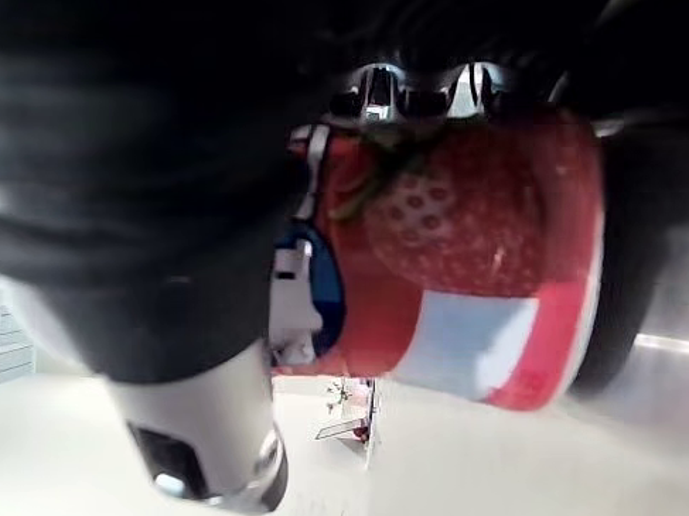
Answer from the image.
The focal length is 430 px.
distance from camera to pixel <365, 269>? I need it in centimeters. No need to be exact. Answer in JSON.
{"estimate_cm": 9}
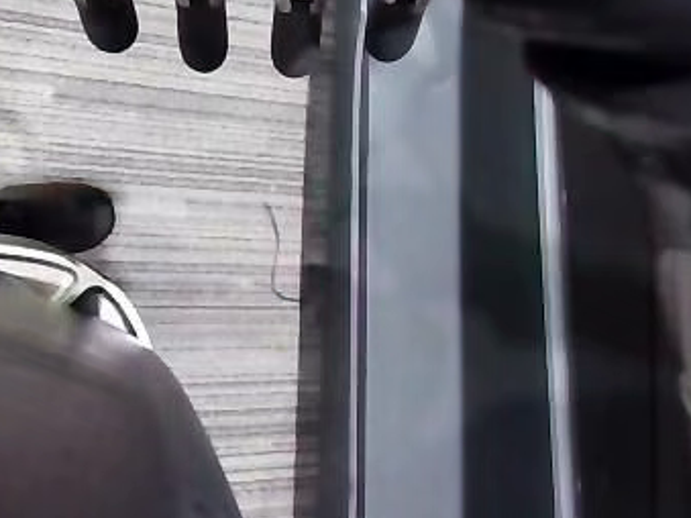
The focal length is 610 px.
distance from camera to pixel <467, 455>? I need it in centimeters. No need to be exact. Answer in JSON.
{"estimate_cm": 58}
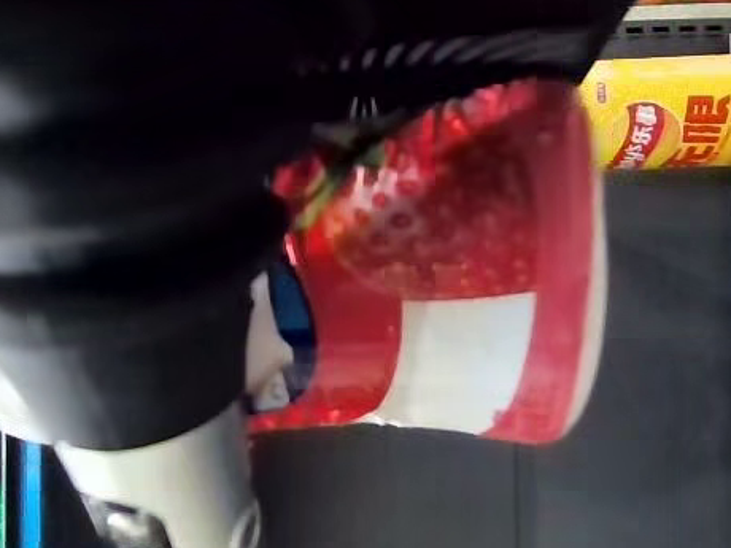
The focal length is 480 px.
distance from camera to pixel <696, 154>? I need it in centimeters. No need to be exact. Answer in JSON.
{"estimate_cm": 30}
